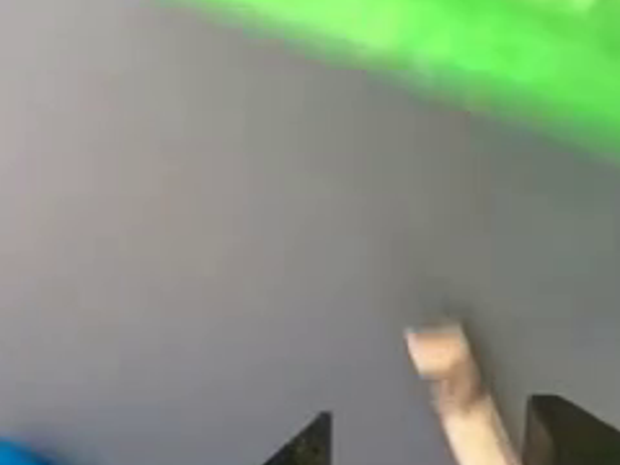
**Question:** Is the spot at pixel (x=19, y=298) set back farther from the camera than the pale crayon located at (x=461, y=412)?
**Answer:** Yes

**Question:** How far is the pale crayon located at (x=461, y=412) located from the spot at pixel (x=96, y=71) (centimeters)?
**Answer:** 8 cm

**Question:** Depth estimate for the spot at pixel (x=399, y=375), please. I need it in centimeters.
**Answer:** 13 cm

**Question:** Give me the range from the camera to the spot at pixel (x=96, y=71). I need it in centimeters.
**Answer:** 14 cm

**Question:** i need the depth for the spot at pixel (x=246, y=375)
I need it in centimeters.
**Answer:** 14 cm

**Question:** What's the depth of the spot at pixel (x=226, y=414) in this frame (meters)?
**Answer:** 0.14 m

